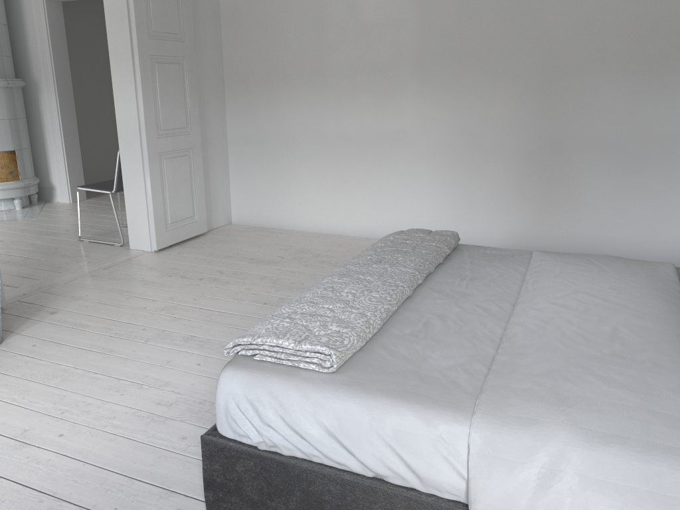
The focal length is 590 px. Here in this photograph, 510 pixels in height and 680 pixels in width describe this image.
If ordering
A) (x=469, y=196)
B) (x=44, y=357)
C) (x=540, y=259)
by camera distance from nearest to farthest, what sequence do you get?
(x=540, y=259) → (x=44, y=357) → (x=469, y=196)

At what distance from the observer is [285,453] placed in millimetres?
1573

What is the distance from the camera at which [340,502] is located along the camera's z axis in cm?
153

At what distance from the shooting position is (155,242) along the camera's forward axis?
4.62m

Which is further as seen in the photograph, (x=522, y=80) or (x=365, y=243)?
(x=365, y=243)

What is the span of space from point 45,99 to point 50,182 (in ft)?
3.00

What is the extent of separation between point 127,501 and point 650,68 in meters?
4.02

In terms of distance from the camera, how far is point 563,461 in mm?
1260

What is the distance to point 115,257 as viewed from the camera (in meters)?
4.53

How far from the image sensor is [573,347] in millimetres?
1575

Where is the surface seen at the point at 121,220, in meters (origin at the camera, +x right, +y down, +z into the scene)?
(-2.03, -0.30, 5.47)

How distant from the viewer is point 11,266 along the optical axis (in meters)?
4.33

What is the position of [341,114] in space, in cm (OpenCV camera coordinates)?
(1, -116, 494)

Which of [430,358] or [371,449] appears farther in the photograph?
[430,358]

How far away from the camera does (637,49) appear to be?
397 centimetres

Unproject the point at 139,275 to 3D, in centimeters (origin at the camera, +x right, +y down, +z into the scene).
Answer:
(-140, 16, 412)

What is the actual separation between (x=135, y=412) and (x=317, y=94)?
3.33 meters

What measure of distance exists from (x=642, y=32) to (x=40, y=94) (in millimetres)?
5808

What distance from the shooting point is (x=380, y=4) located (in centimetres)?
458

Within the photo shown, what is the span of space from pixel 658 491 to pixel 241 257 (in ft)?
12.0

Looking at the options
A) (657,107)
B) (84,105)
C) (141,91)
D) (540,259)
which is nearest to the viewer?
(540,259)

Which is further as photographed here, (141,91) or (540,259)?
(141,91)

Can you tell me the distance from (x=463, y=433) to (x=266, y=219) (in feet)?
14.2
